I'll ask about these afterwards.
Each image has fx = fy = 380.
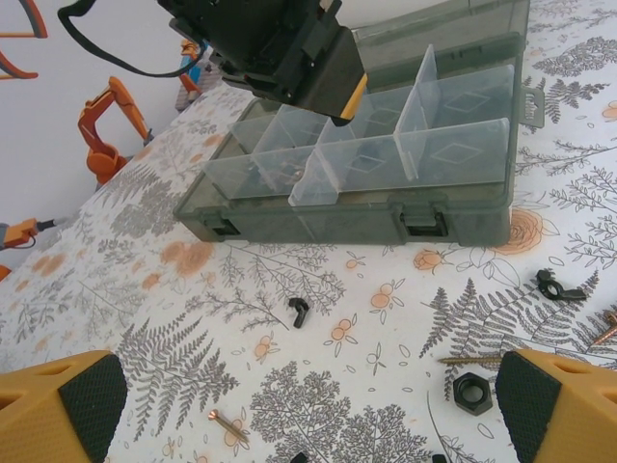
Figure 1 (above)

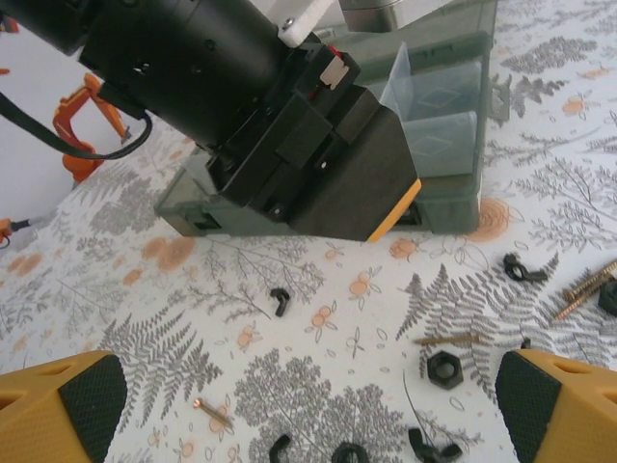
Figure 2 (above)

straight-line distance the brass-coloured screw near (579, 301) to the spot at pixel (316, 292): 16.5 cm.
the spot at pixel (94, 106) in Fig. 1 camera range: 68.7 cm.
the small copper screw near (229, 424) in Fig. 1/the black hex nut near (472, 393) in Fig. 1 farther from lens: The small copper screw.
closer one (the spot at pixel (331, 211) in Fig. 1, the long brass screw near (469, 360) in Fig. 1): The long brass screw near (469, 360) in Fig. 1.
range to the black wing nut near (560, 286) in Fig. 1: 20.8 cm.
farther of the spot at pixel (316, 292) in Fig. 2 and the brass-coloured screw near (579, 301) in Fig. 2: The spot at pixel (316, 292) in Fig. 2.
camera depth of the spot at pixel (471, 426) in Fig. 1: 19.2 cm.
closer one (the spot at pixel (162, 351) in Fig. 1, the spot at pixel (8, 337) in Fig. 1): The spot at pixel (162, 351) in Fig. 1.
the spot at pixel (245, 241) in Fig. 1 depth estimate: 37.6 cm.
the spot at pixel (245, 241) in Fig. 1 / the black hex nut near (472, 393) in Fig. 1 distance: 24.3 cm.
